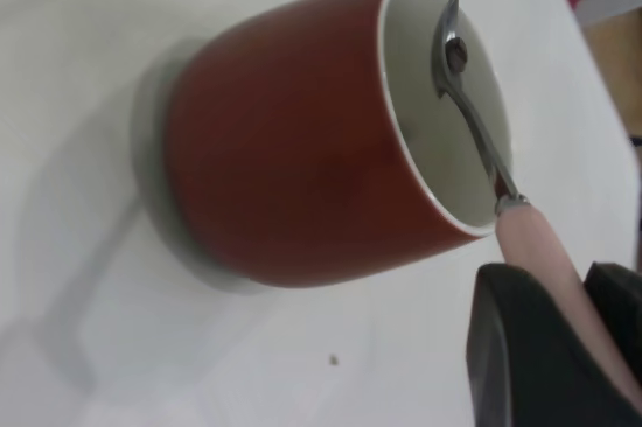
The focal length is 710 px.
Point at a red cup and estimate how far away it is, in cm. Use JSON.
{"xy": [321, 165], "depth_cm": 19.0}
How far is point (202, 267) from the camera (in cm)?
23.8
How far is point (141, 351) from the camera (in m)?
0.213
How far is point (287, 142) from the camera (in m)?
0.193
